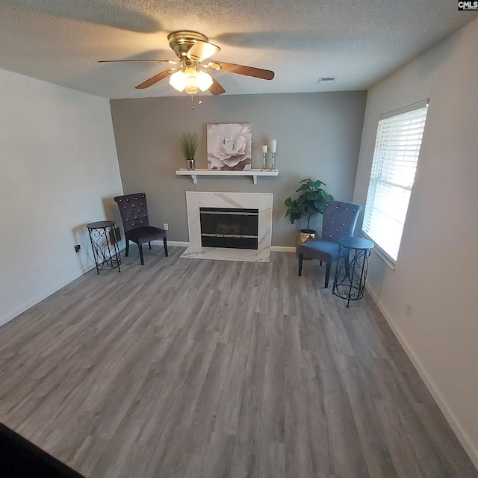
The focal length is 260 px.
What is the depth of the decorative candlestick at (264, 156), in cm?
396.4
